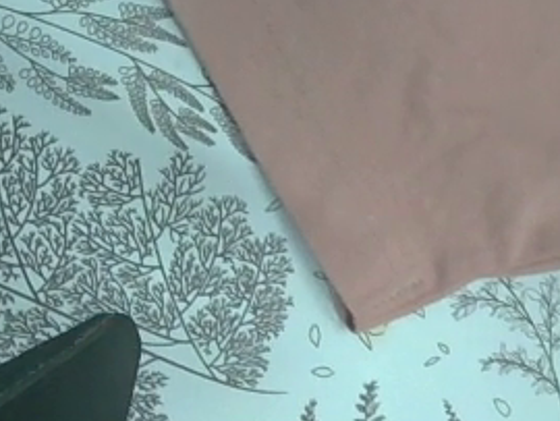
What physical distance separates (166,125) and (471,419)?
0.14 m

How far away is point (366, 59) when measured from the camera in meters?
0.23

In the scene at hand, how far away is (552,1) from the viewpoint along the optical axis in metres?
0.24

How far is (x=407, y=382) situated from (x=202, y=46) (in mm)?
119

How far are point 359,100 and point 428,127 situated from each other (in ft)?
0.07

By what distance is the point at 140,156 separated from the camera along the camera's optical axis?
214 millimetres

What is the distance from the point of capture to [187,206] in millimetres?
220

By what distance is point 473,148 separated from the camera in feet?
0.79

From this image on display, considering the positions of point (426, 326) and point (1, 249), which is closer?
point (1, 249)

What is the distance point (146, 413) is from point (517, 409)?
0.12 meters

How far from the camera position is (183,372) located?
229 millimetres

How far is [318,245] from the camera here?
0.23 m

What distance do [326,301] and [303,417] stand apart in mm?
37

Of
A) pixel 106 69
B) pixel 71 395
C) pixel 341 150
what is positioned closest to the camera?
pixel 71 395

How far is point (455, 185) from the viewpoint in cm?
23.8

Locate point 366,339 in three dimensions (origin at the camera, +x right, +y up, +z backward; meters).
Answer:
(0.026, -0.039, -0.243)

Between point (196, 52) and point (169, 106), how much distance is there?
0.01 meters

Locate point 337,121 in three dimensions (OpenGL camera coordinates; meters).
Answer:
(0.016, 0.025, -0.226)

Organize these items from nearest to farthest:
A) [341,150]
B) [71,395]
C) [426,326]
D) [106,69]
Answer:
1. [71,395]
2. [106,69]
3. [341,150]
4. [426,326]

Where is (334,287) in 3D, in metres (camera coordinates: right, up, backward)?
(0.016, -0.022, -0.236)

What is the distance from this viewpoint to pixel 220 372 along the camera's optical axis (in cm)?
23.3

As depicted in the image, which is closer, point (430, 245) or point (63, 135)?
point (63, 135)

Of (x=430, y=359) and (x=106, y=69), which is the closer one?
(x=106, y=69)
